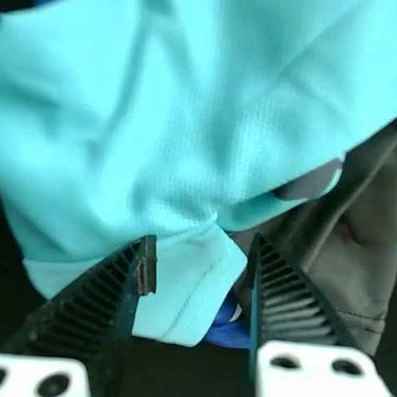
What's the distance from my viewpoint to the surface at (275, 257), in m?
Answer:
0.117 meters, roughly.
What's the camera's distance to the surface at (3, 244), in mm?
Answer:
Depth: 212 millimeters.
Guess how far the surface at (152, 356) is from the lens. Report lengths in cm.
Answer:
About 22.1 centimeters from the camera.
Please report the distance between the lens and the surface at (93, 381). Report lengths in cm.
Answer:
The camera is 7.6 centimeters from the surface at (93, 381).
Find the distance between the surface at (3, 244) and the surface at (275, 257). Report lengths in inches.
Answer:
It comes to 6.5 inches.
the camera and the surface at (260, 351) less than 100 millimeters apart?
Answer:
yes
